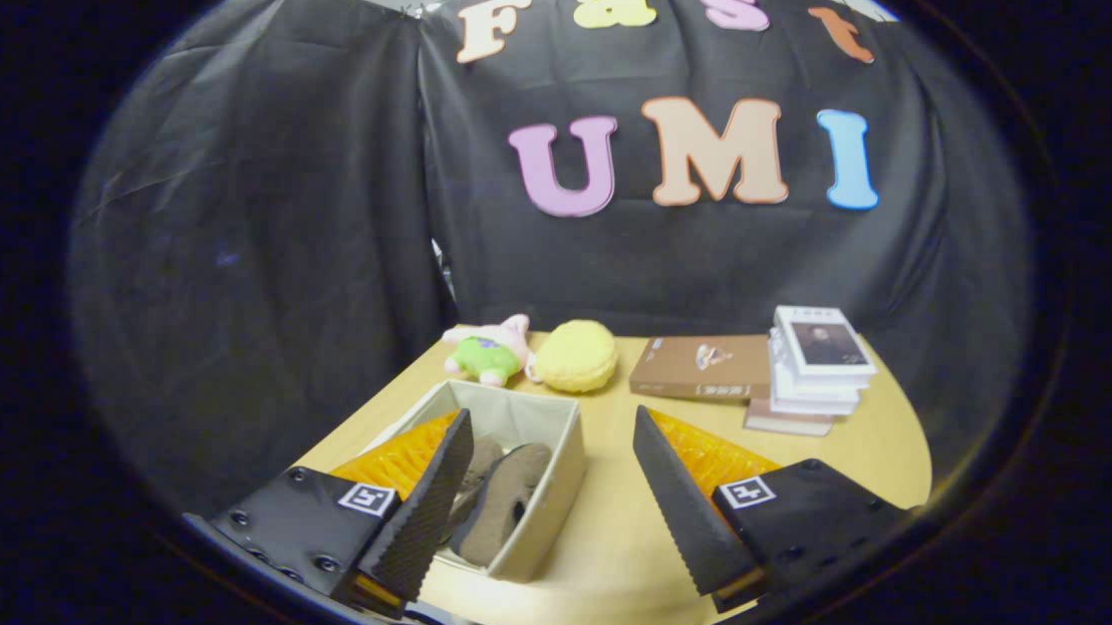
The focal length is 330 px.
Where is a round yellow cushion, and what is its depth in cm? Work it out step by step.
Position in the image: (573, 368)
Edges: (536, 356), (616, 356)
Apparent span = 616 - 536 = 80 px
True span ≈ 15.0 cm
Depth = focal length * true span / apparent span = 330 * 15.0 / 80 = 61.9 cm
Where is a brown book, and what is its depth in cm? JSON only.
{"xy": [698, 368], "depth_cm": 55.0}
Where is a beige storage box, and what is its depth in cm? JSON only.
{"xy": [515, 418], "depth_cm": 40.5}
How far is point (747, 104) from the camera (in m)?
0.582
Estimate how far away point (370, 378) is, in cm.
72.1
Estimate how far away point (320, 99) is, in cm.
50.8
